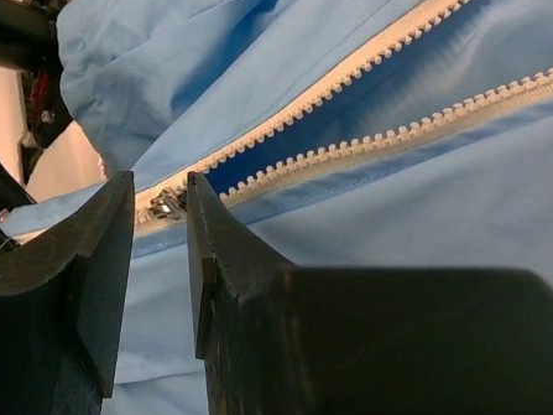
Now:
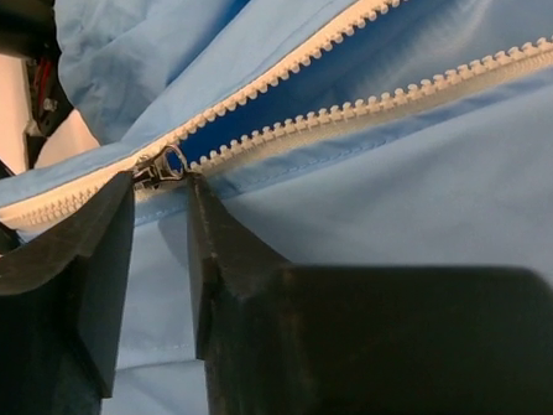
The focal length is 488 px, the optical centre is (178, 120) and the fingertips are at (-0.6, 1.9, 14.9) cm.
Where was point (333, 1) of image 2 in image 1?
[340, 44]
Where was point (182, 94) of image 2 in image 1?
[198, 124]
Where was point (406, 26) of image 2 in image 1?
[404, 64]
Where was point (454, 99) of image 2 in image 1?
[451, 134]
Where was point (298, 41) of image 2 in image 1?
[310, 82]
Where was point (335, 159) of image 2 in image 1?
[344, 188]
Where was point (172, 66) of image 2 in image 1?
[177, 84]
